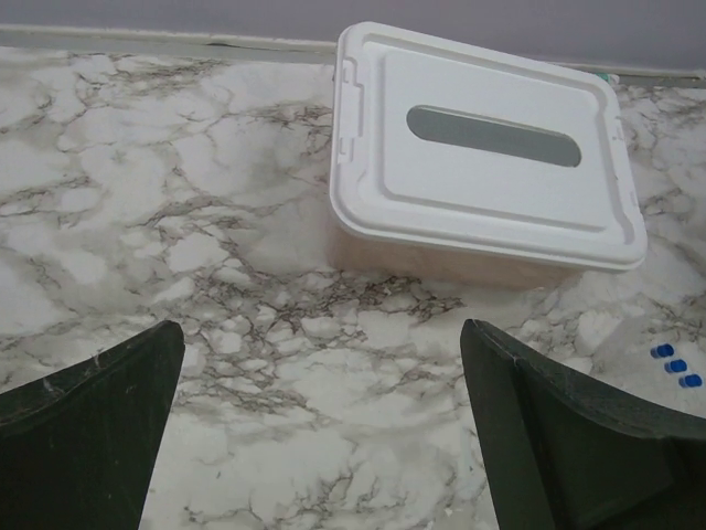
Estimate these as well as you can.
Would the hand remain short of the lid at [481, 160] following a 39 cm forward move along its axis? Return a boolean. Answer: false
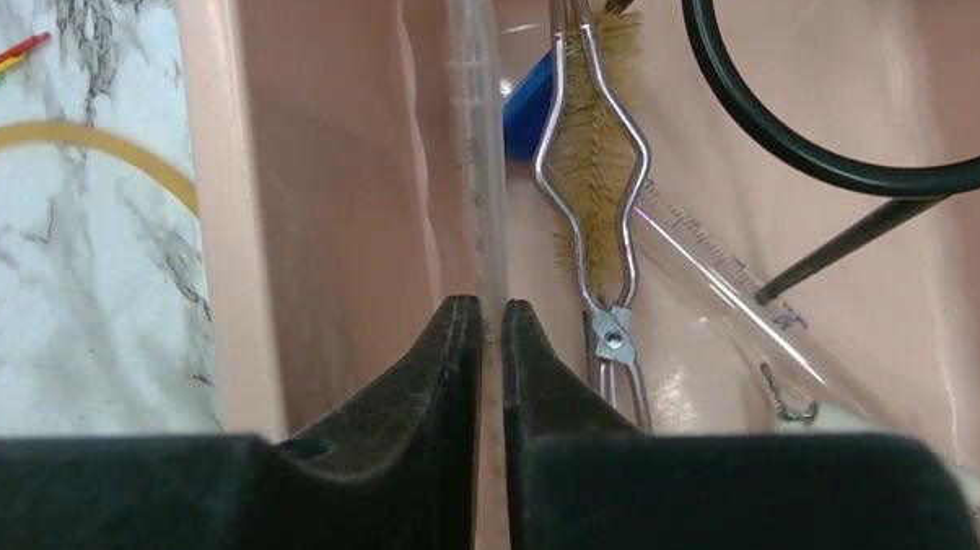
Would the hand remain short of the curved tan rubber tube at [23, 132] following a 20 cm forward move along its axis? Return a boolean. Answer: false
